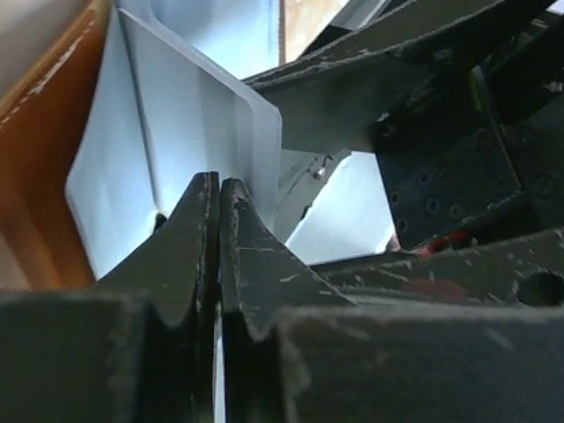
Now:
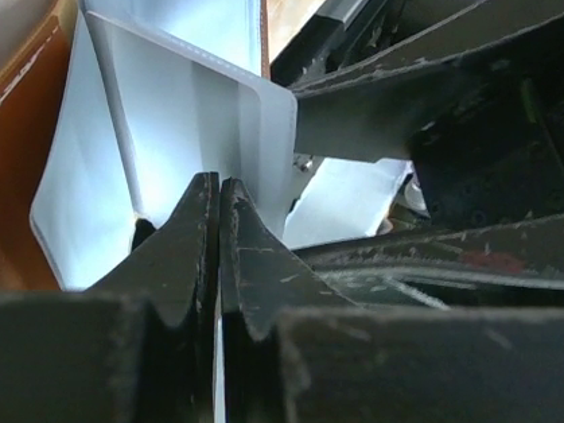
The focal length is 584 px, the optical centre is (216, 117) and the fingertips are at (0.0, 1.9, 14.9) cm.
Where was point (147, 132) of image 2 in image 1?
[164, 131]
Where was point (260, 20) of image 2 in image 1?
[279, 26]
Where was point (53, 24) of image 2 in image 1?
[90, 18]
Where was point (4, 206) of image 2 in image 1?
[38, 190]
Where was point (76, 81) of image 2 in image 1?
[107, 74]
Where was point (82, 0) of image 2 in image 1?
out of view
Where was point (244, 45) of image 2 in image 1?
[263, 51]
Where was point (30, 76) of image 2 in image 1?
[67, 66]
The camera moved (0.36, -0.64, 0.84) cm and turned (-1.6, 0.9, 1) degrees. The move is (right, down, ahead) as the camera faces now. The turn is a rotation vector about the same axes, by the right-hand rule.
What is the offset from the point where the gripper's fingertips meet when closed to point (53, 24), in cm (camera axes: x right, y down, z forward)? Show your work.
In image 1: (90, 18)
Lens distortion: small
Corrected for the turn = (90, 18) rotated by (1.6, -0.9, -1) degrees = (78, 3)
Shift in x = 78 - 53 = 25 px
Pixels from centre = 78 - 216 = -138 px
Depth = (focal length · move right - pixels from centre · move ahead) / shift = (584 · 0.36 - (-138) · 0.84) / 25 = (210.24 - (-115.92)) / 25 = 326.16 / 25 = 13.0 cm
Right of the camera = (x - centre x) · depth / focal length = (53 - 216) · 13.0 / 584 = -3.6 cm
Down from the camera = (y - centre y) · depth / focal length = (24 - 117) · 13.0 / 584 = -2.1 cm
Offset = (right, down, depth) - fingertips = (-3.6, -2.1, 13.0) - (0.0, 1.9, 14.9) = (-3.6, -4.0, -1.9) cm
If I closed now, would that point be between the fingertips? no
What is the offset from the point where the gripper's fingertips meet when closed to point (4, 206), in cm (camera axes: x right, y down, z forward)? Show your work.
In image 1: (38, 190)
Lens distortion: small
Corrected for the turn = (38, 190) rotated by (1.6, -0.9, -1) degrees = (30, 177)
Shift in y = 177 - 206 = -29 px
Pixels from centre = 177 - 117 = 60 px
Depth = (focal length · move down - pixels from centre · move ahead) / shift = (584 · (-0.64) - 60 · 0.84) / (-29) = (-373.76 - 50.4) / (-29) = -424.16 / (-29) = 14.6 cm
Right of the camera = (x - centre x) · depth / focal length = (4 - 216) · 14.6 / 584 = -5.3 cm
Down from the camera = (y - centre y) · depth / focal length = (206 - 117) · 14.6 / 584 = 2.2 cm
Offset = (right, down, depth) - fingertips = (-5.3, 2.2, 14.6) - (0.0, 1.9, 14.9) = (-5.3, 0.3, -0.3) cm
If I closed now, would that point be between the fingertips? no
